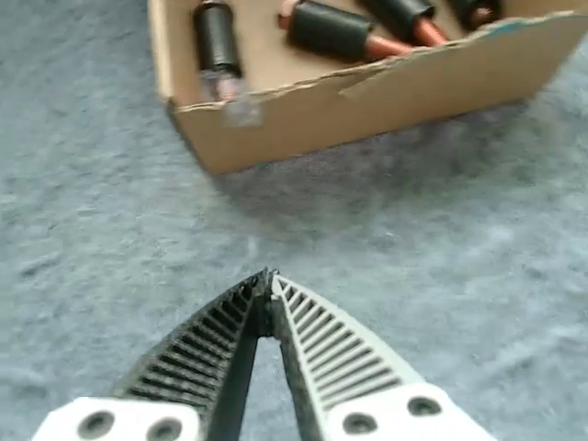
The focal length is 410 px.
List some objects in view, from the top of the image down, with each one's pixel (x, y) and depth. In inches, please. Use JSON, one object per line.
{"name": "black copper cylinder", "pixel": [212, 20], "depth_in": 7.5}
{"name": "black copper cylinder", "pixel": [314, 26], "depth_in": 7.4}
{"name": "brown cardboard box", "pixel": [310, 102], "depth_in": 5.7}

